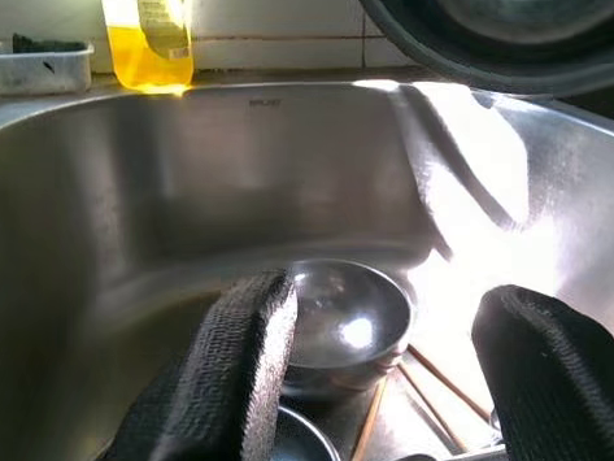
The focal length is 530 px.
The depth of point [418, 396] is 416 mm.
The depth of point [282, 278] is 96 mm.
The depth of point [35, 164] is 412 mm.
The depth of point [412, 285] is 553 mm.
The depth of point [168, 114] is 502 mm.
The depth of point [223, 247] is 550 mm.
